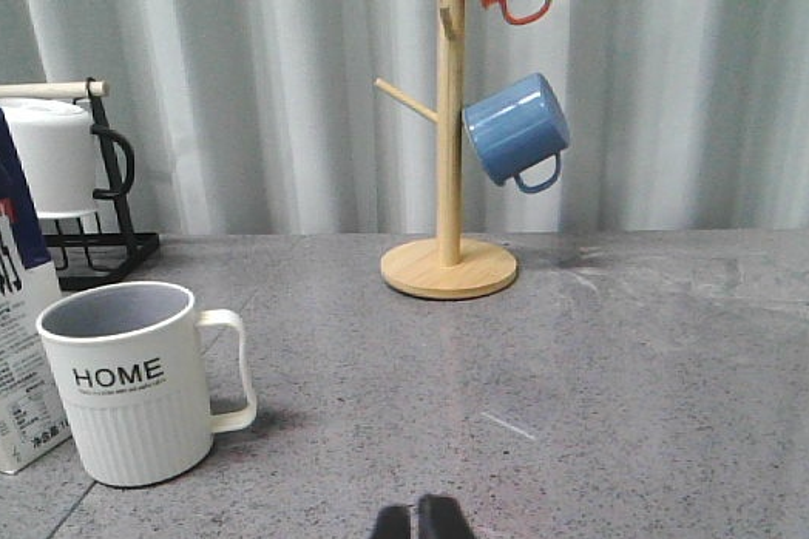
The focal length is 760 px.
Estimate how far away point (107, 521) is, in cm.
40.9
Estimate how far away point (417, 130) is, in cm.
79.3
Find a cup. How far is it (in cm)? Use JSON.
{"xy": [122, 340], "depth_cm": 39.1}
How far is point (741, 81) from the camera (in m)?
0.755
